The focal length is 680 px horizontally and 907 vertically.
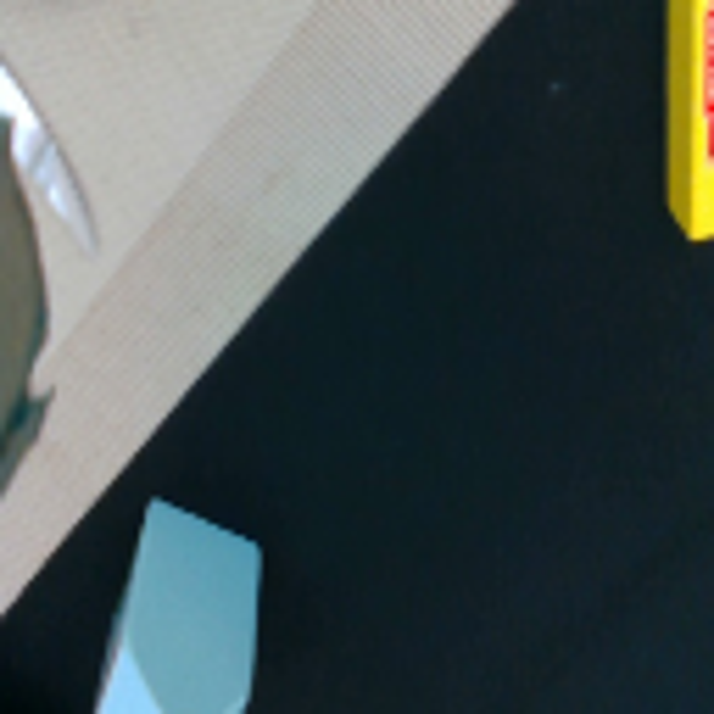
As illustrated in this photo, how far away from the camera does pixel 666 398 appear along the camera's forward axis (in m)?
0.276

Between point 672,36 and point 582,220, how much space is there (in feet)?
0.170

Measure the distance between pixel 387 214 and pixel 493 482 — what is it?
0.345 ft

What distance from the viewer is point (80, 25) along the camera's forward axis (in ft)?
0.728

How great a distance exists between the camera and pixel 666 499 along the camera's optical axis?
0.969 ft

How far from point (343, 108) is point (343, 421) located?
10.1 cm

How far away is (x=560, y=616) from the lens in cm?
32.5

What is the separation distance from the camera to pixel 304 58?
0.218 meters

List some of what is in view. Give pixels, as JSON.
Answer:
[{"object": "milk", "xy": [192, 599]}]

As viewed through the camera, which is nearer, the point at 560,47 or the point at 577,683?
the point at 560,47

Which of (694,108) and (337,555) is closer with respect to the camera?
(694,108)

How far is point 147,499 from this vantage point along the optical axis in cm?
30.1

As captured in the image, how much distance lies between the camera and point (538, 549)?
309 millimetres

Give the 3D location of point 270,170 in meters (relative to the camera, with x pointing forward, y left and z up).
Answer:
(0.231, 0.029, 0.049)

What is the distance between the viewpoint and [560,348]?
0.267 m

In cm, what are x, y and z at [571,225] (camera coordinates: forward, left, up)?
(24.6, -7.8, 3.7)

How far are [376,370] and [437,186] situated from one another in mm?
62
